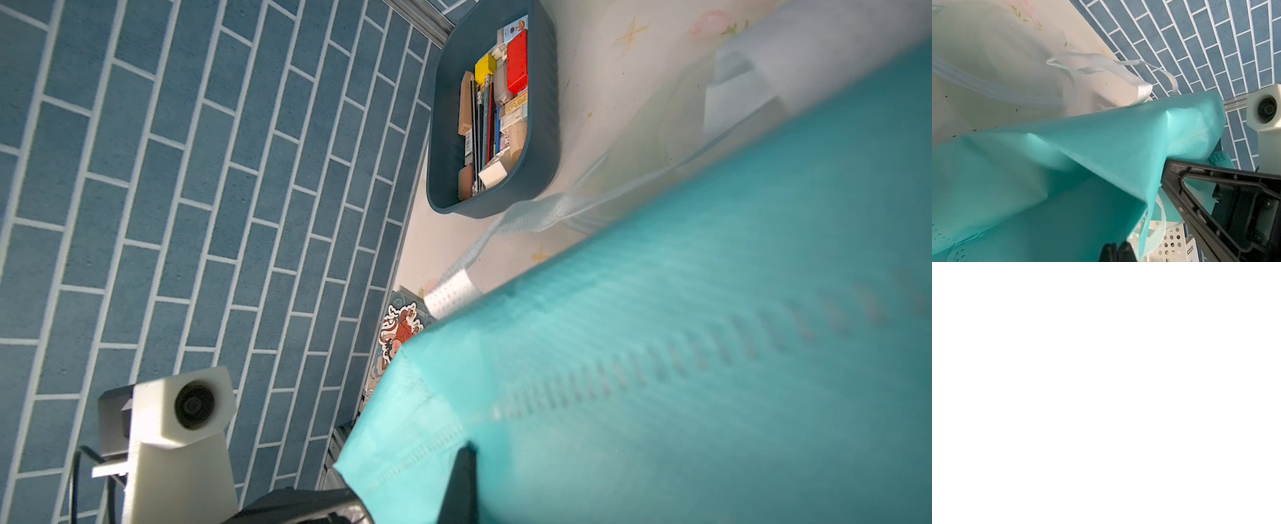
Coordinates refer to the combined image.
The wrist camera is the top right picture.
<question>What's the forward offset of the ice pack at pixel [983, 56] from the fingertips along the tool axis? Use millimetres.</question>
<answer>Around 227 mm</answer>
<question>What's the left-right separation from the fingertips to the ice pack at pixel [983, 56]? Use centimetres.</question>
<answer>17.0 cm to the left</answer>
